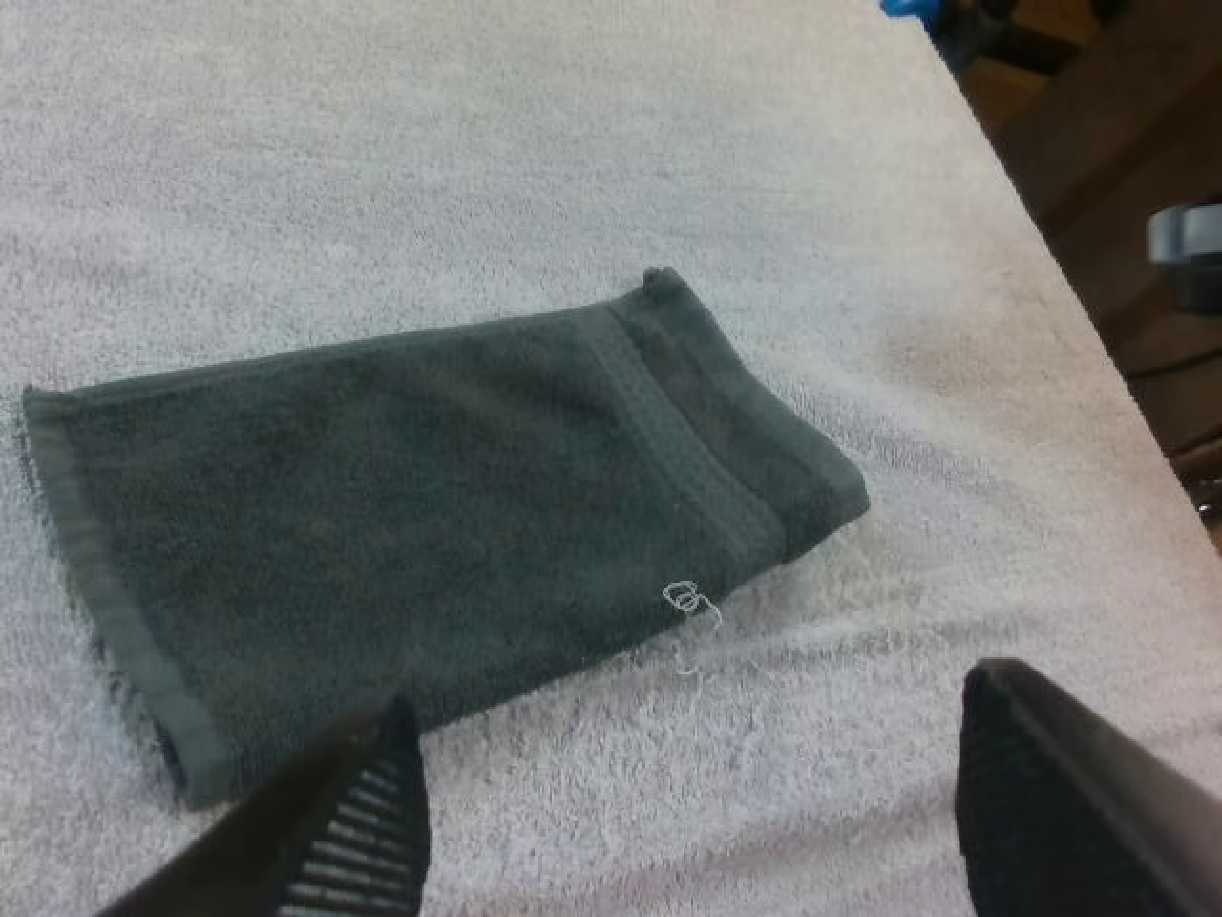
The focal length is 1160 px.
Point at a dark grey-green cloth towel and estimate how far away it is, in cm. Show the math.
Pixel: (447, 516)
Endpoints: (399, 336), (524, 691)
Apparent span = sqrt((524 - 399)^2 + (691 - 336)^2) = 376 px
Real span: about 11.8 cm
Depth = focal length * real span / apparent span = 1160 * 11.8 / 376 = 36.4 cm
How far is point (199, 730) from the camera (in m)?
0.28
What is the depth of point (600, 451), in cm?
37.8
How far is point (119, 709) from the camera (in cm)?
28.2
